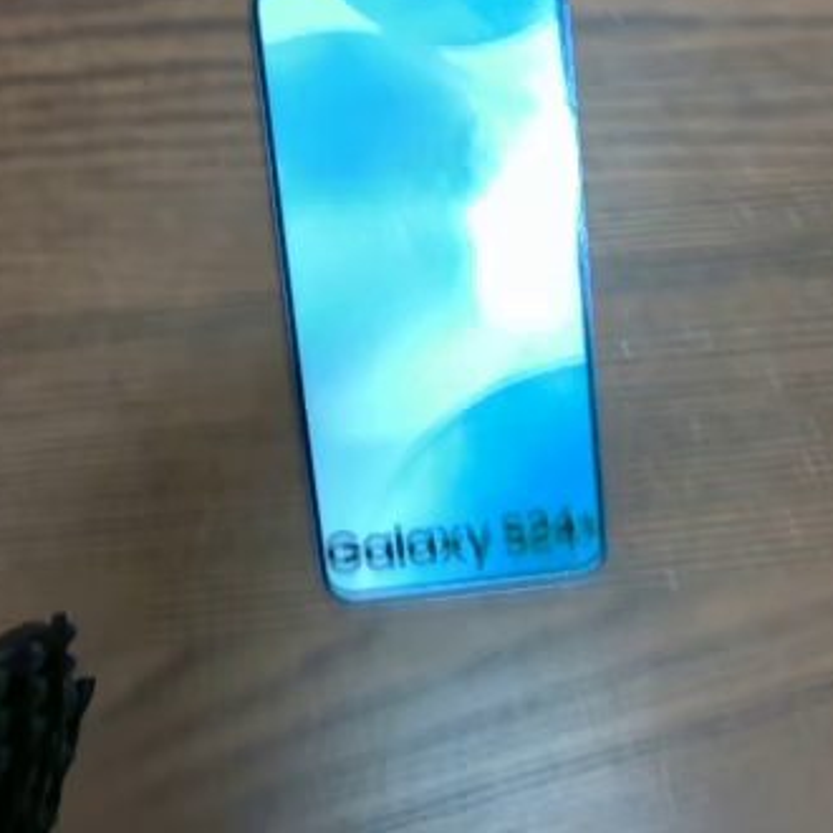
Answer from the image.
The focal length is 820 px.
How would you describe where the phone @ (412, 54) is, relative to the fingers, on all three gripper axes in cm? Number only. Count right and up and forward as positive.
(-1.3, 5.6, 14.0)
